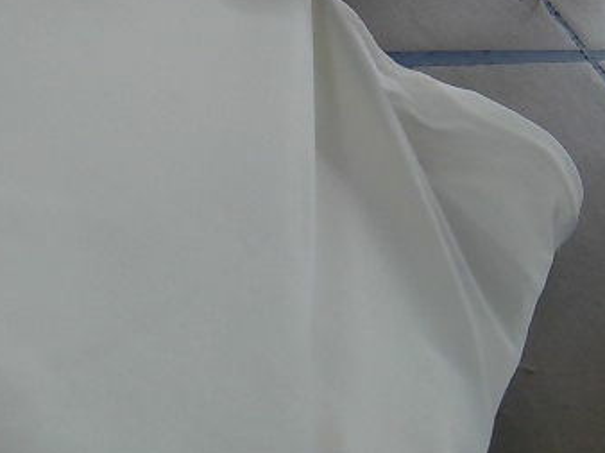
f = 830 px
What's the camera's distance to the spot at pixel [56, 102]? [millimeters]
Approx. 228 mm

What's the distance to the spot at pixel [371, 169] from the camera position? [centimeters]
Approx. 29.8 cm

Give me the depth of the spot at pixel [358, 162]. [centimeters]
Approx. 29.8 cm

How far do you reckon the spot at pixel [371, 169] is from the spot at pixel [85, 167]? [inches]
Approx. 4.5 in

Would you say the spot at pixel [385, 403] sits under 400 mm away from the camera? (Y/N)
Y

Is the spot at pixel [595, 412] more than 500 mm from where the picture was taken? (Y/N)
N

